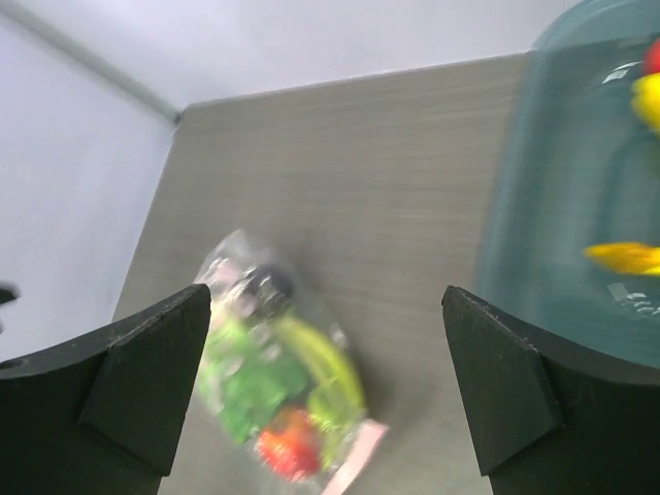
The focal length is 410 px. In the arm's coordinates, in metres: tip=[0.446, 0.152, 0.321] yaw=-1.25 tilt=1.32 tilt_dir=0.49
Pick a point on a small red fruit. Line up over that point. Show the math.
Small red fruit: pixel (290, 442)
Spot straight below the gripper: (496, 369)
Error right in the image ≈ -0.193 m
Error up in the image ≈ -0.068 m
Image right, in the arm's axes = (cos(yaw), sin(yaw)) = (cos(-1.25), sin(-1.25)) = (0.315, -0.949)
Image up, in the arm's axes = (-sin(yaw), cos(yaw)) = (0.949, 0.315)
Move = error right * image right + error up * image up = -0.193 * (0.315, -0.949) + (-0.068) * (0.949, 0.315) = (-0.125, 0.162) m
Goal = tip + move = (0.446, 0.152) + (-0.125, 0.162) = (0.321, 0.314) m
Distance to move = sqrt((-0.125)^2 + 0.162^2) = 0.205 m
Lined up before the move (within 0.02 m)? 0.205 >= 0.02, so no
